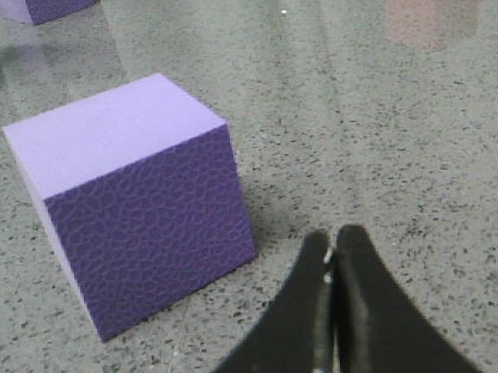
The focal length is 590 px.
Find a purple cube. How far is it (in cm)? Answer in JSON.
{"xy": [127, 167], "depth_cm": 18.5}
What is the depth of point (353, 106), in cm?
33.1
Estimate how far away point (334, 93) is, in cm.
34.8
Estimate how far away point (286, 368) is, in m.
0.07
